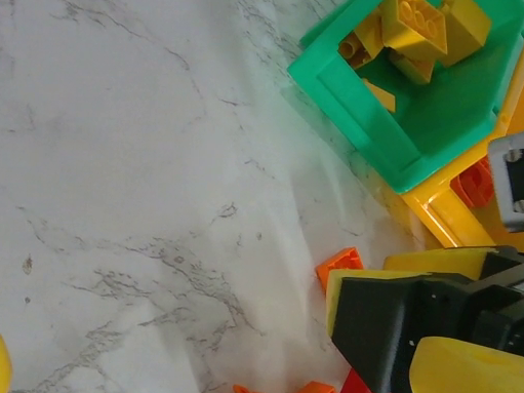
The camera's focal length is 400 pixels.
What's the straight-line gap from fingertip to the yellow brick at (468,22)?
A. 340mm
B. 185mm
A.
